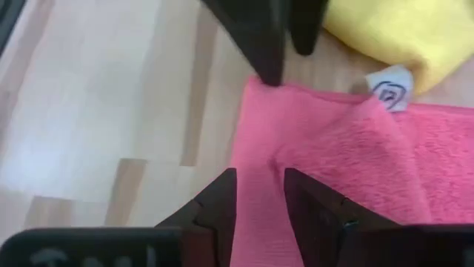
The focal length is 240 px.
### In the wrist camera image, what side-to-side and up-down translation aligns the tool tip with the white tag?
Approximately 7.2 cm right and 3.7 cm up.

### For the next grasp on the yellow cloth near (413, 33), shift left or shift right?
Pretty sure it's right.

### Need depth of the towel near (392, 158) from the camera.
Estimated at 12.1 cm.

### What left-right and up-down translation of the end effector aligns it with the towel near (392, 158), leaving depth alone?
You'd go 6.8 cm right and 0.2 cm up.

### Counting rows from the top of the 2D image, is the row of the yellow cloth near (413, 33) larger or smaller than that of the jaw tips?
The row number is smaller for the yellow cloth near (413, 33).

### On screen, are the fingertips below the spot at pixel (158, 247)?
No.

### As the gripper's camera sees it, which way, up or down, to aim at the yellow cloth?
Up.

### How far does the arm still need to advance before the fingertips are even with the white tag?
3.4 cm in the pointing direction.

